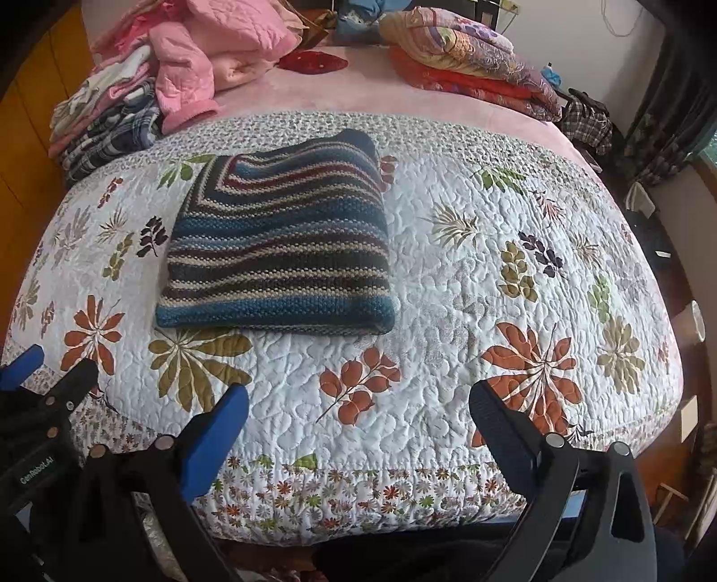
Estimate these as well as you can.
- What is the true 3D distance from pixel 324,70 to the striped knit sweater at 280,251? Use a full sentence. If it isn't there, say 'NOT_FOUND'.
- A straight line from pixel 324,70 to the striped knit sweater at 280,251 would be 31.7 inches long.
- The white leaf-patterned quilt at 492,268 is how far from pixel 257,82? Use a full sentence. If it isn't there, say 'NOT_FOUND'.
- distance from pixel 257,82 to the white leaf-patterned quilt at 492,268 is roughly 33.9 inches
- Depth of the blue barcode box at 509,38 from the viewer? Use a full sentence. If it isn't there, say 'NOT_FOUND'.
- NOT_FOUND
